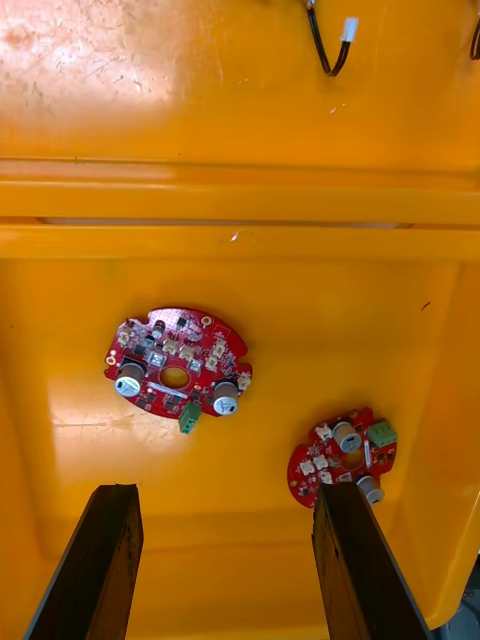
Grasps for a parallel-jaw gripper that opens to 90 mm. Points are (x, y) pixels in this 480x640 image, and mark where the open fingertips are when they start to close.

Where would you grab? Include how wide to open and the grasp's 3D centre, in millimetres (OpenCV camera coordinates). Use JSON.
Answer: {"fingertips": [[300, 60], [356, 58]], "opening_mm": 28, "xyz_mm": [48, -123, 190]}

